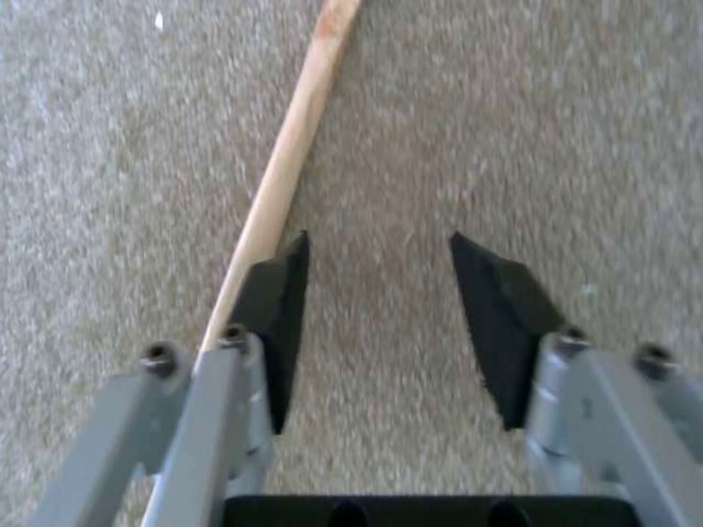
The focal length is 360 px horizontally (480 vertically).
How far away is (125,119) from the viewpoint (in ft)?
0.52

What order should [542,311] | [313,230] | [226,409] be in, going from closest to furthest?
[226,409], [542,311], [313,230]

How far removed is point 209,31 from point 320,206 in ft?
0.26

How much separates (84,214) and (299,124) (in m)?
0.11

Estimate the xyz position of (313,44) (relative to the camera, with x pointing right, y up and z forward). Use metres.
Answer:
(-0.016, 0.067, 0.144)

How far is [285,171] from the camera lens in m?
0.14

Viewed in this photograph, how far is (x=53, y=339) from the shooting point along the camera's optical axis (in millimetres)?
160

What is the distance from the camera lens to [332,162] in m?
0.14

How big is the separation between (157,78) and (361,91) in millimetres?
93

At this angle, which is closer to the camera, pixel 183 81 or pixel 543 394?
pixel 543 394

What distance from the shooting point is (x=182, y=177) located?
154 mm

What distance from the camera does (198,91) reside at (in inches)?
6.08

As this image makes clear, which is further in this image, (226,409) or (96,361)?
(96,361)

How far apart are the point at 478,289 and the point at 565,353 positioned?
0.03 m

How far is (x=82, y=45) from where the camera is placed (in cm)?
16.5

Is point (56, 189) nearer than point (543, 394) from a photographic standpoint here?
No

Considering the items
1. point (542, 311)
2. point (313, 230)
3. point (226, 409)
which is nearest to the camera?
point (226, 409)

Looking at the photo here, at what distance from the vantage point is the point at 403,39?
0.14 metres

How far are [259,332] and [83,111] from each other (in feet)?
0.48

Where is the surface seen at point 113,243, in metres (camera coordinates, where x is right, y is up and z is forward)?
(-0.108, 0.006, 0.158)

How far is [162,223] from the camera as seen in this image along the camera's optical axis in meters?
0.15

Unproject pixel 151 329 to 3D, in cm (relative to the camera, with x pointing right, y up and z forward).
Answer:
(-8.7, -2.2, 15.3)

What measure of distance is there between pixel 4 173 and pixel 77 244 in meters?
0.05
